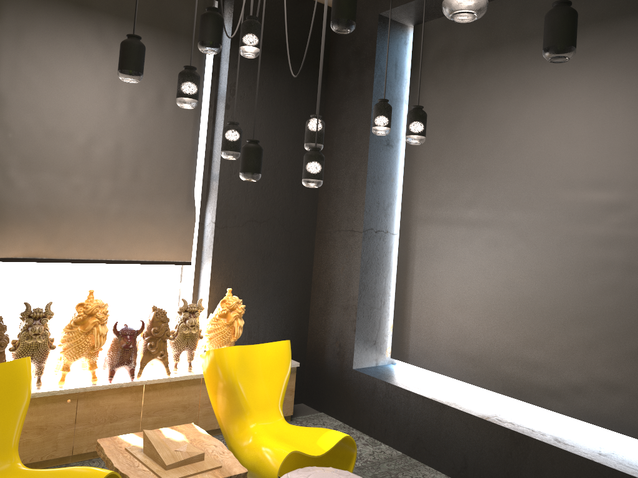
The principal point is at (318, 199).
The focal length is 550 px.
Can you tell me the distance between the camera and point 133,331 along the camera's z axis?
3887 millimetres

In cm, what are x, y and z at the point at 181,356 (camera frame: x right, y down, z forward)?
(-115, 133, 462)

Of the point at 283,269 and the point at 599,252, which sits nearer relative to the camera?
the point at 599,252

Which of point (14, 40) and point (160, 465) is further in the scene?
point (14, 40)

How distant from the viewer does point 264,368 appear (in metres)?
3.85

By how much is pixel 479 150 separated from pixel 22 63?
141 inches

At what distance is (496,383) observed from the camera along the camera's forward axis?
13.8 ft

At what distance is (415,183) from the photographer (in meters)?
5.04

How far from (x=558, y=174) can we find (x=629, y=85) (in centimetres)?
74

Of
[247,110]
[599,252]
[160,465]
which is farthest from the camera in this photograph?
[247,110]

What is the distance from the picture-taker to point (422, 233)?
4.93 meters

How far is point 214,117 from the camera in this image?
4960 millimetres

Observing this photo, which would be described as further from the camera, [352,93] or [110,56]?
[352,93]

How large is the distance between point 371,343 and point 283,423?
1.48 metres

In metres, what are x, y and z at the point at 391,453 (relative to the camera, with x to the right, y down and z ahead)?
(0.57, 1.99, 4.30)

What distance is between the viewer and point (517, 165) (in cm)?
423

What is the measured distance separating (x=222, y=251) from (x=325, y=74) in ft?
6.73

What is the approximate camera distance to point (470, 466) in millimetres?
3831

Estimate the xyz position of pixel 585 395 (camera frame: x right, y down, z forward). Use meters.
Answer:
(1.78, 1.31, 3.68)

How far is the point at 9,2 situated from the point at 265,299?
312 cm

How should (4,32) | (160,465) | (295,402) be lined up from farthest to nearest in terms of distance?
1. (295,402)
2. (4,32)
3. (160,465)

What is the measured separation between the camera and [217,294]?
4.80 metres

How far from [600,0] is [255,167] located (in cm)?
273
